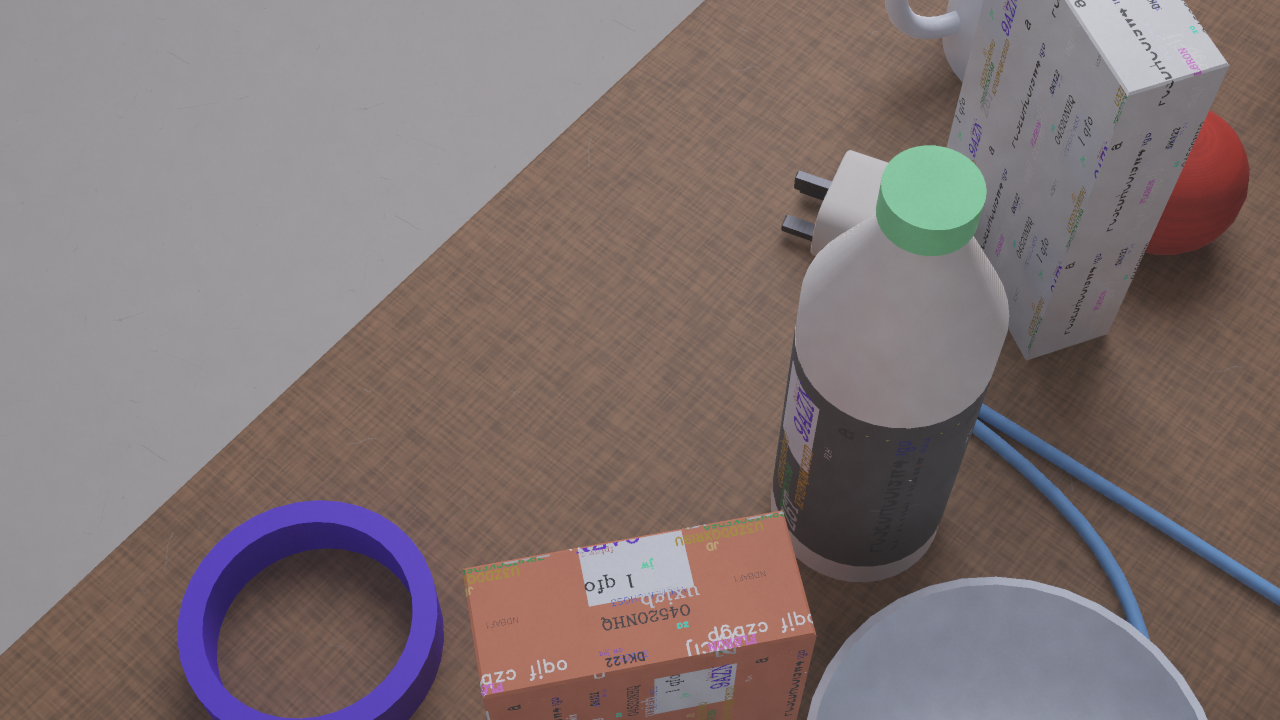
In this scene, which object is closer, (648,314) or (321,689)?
(321,689)

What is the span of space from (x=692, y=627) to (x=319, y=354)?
1.378m

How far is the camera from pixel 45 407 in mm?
1755

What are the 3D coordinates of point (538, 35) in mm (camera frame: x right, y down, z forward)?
(-122, -389, 2014)

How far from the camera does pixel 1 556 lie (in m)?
1.669

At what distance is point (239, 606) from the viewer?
2.089 feet

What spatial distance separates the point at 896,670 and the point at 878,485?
0.078 metres

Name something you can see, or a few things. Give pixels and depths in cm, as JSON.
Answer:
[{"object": "box", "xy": [1078, 149], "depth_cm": 58.9}, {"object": "bottle", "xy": [889, 371], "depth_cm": 51.3}]

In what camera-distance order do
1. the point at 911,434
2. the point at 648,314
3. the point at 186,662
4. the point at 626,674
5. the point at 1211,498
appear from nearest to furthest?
the point at 626,674, the point at 911,434, the point at 186,662, the point at 1211,498, the point at 648,314

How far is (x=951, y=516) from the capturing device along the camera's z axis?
2.149 ft

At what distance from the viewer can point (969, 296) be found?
19.83 inches

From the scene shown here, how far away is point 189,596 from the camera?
0.613 m

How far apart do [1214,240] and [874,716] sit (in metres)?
0.271

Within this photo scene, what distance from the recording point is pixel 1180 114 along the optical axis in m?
0.567

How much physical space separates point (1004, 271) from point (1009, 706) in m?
0.178

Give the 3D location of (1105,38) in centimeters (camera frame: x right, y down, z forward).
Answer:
(15.4, -10.7, 55.6)

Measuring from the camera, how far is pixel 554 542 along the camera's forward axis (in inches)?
25.59

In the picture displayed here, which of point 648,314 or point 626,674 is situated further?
point 648,314
